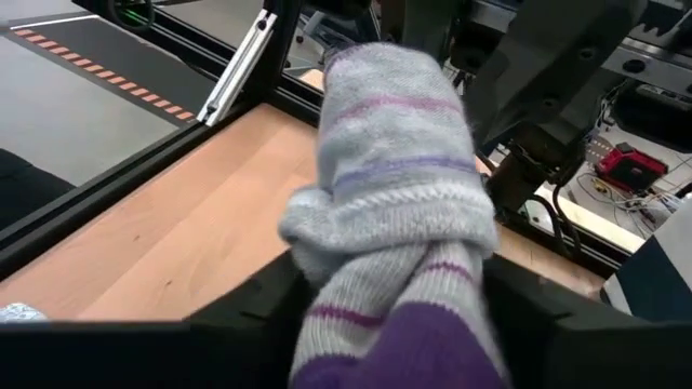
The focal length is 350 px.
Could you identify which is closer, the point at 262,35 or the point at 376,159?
the point at 376,159

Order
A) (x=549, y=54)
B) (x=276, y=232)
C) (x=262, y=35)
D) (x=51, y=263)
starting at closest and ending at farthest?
(x=549, y=54)
(x=51, y=263)
(x=276, y=232)
(x=262, y=35)

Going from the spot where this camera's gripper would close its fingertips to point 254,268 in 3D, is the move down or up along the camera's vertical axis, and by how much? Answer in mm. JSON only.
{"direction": "down", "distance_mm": 42}

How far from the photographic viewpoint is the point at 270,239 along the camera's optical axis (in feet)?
1.023

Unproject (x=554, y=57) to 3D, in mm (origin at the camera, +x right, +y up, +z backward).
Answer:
(67, 43, -111)

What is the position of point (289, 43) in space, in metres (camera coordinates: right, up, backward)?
(-0.074, 0.197, -0.465)

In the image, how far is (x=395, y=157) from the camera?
0.072m

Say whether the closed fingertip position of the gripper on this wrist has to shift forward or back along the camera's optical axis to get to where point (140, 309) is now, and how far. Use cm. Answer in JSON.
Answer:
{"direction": "forward", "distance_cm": 11.4}

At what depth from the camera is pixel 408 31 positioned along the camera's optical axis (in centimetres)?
12.3

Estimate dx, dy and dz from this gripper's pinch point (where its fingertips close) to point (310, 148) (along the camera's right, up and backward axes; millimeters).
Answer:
(-55, 75, -345)

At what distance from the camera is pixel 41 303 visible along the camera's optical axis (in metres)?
0.202

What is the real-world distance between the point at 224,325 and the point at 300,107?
46.3 centimetres

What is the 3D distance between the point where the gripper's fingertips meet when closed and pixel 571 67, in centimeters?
8.9

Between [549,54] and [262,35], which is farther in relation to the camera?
[262,35]

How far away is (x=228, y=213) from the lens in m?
0.315

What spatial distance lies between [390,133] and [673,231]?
459 millimetres

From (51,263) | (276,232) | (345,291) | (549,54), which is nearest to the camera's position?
(345,291)

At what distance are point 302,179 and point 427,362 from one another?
351mm

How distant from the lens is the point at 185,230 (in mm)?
283

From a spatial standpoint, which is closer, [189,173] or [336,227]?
[336,227]

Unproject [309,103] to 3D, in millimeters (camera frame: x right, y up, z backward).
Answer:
(-51, 127, -502)

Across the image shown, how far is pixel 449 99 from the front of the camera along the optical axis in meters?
0.084

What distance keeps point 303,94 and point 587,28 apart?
431 mm

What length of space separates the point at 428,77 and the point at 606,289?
47.4 centimetres

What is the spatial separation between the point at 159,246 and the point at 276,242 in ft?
0.302

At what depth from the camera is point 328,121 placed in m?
0.083

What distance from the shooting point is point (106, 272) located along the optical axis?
232mm
